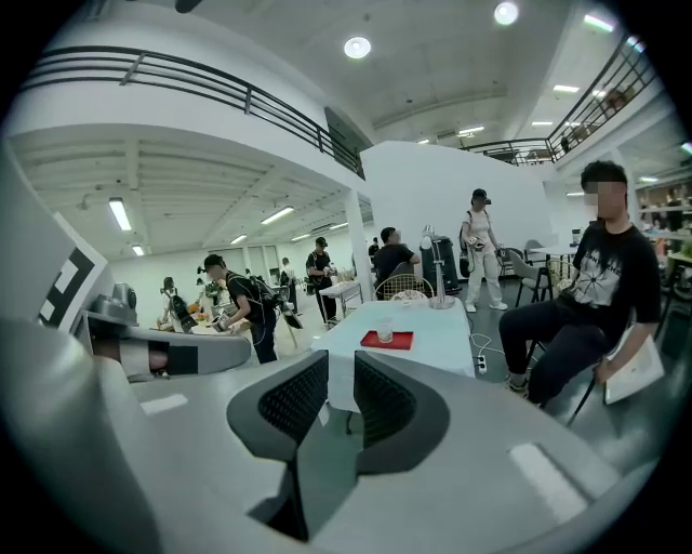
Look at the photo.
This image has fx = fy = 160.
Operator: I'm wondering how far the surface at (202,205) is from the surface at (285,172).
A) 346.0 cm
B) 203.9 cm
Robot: B
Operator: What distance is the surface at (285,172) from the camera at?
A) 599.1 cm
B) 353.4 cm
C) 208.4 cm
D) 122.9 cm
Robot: C
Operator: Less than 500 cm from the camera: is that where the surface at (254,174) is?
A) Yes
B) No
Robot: A
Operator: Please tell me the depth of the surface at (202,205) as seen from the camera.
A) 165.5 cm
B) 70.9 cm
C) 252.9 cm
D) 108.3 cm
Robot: C
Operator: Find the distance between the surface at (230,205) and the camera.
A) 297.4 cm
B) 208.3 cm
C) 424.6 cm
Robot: A
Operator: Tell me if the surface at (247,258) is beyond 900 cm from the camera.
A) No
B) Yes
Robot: A
